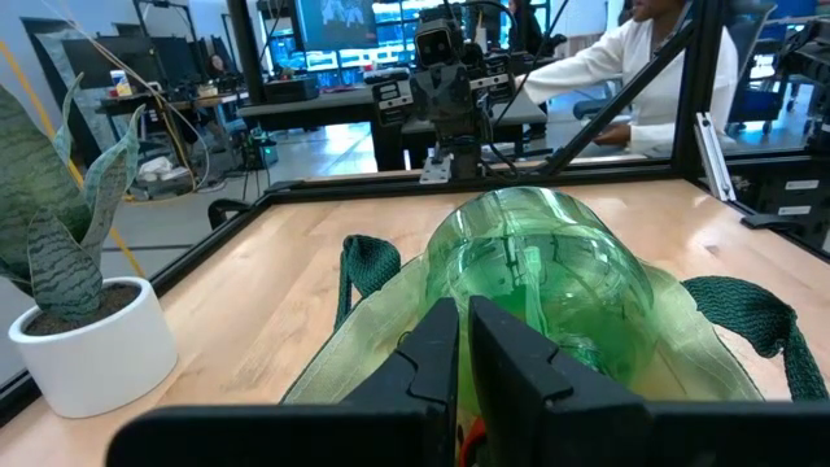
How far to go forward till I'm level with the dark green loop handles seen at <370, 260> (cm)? 7 cm.
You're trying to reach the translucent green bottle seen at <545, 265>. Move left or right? Right.
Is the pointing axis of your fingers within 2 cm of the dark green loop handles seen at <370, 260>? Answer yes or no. No.
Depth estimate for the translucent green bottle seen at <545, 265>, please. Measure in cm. 13 cm.
